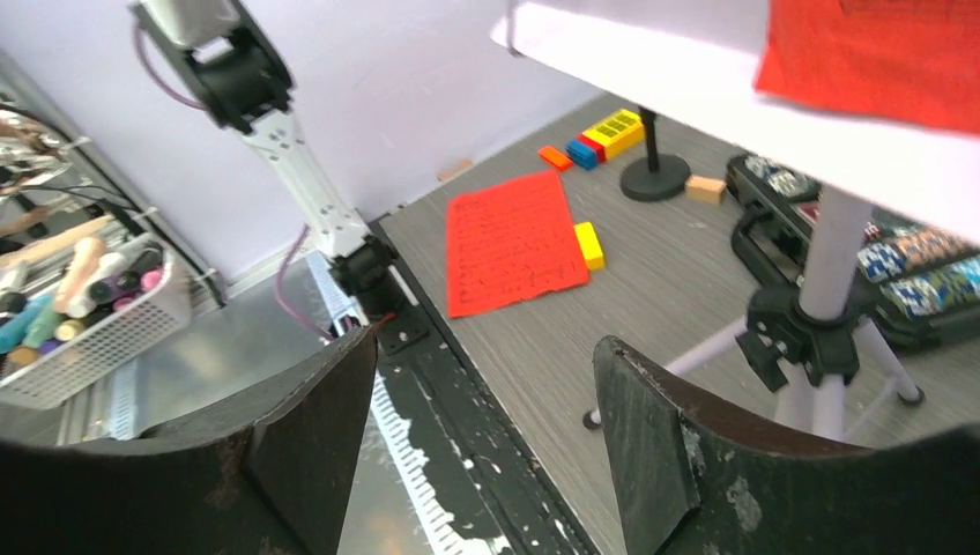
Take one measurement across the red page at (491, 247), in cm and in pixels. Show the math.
Real size ≈ 20.6 cm
Endpoints: (447, 260), (572, 225)
Size in the image = √((572 − 447)² + (260 − 225)²) = 130 px
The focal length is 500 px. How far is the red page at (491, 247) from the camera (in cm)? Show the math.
Depth = focal length × real size ÷ size in the image = 500 × 20.6 ÷ 130 = 79.2 cm
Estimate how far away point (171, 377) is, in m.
0.817
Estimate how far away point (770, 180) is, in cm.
63.9
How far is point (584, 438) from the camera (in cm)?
54.5
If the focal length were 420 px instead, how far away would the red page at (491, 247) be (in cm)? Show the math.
Depth = focal length × real size ÷ size in the image = 420 × 20.6 ÷ 130 = 66.6 cm
